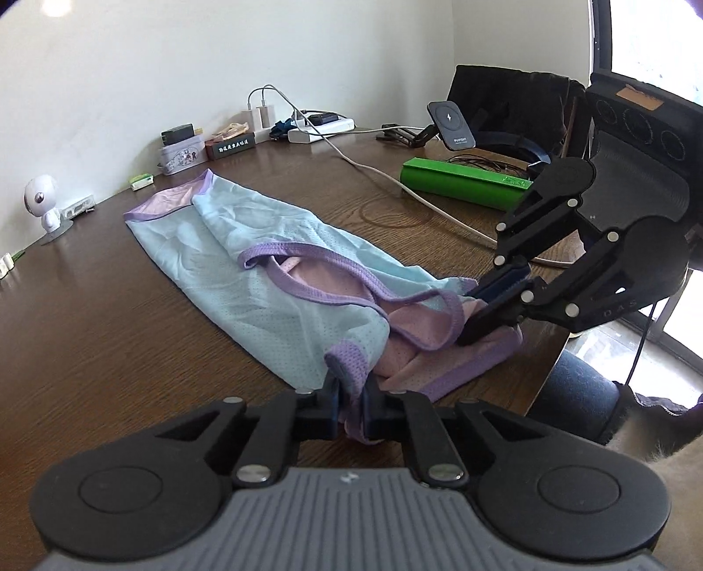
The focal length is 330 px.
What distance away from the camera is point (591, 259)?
0.458 ft

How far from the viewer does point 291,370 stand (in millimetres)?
181

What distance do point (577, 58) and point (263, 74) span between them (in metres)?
1.104

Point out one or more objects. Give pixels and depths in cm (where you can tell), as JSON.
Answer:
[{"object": "green box", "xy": [462, 182], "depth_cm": 34.3}, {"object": "white cable", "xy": [396, 180]}]

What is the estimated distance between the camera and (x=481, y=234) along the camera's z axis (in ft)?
0.944

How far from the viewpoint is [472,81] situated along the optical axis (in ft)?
2.729

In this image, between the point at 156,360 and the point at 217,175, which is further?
the point at 217,175

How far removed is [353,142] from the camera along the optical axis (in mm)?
611

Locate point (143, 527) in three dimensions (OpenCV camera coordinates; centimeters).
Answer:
(-3.4, 3.8, 3.6)

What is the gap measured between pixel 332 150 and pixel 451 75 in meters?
0.973

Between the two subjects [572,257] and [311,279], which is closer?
[311,279]

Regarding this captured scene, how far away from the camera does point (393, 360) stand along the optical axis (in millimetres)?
177

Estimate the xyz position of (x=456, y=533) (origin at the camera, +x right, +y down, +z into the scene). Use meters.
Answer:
(0.017, 0.038, 0.041)

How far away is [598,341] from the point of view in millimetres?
1119

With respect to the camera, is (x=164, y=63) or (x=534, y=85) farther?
(x=534, y=85)

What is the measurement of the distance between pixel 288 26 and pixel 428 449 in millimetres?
965

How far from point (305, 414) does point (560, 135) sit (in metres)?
0.937

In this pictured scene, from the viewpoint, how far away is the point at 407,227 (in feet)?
1.016
